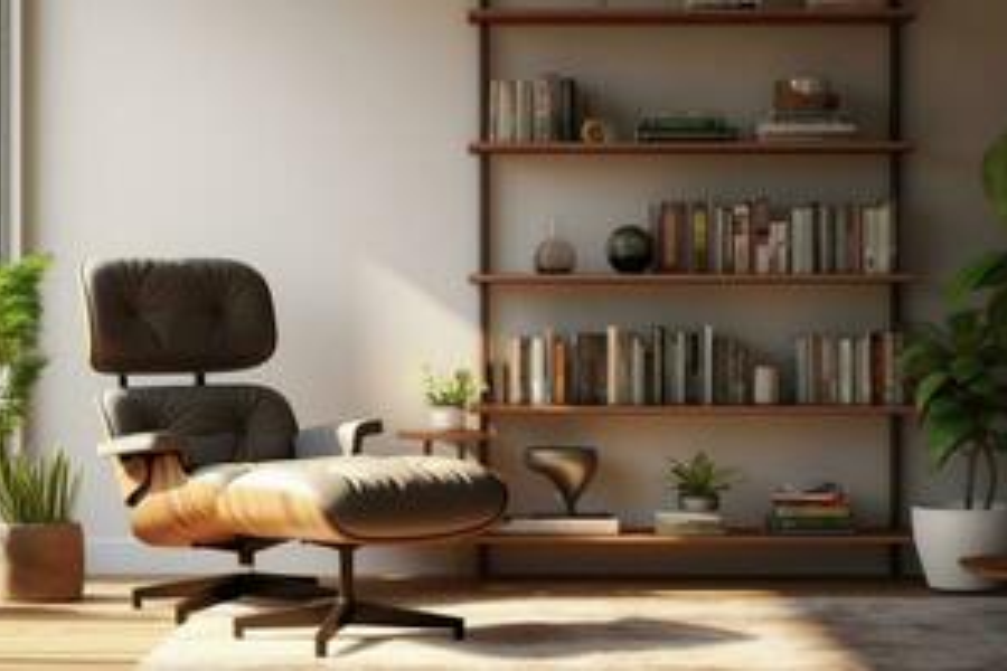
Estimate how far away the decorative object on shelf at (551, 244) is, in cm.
690.6
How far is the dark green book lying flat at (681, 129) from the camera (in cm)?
684.0
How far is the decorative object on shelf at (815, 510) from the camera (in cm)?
684.0
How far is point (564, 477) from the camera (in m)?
6.859
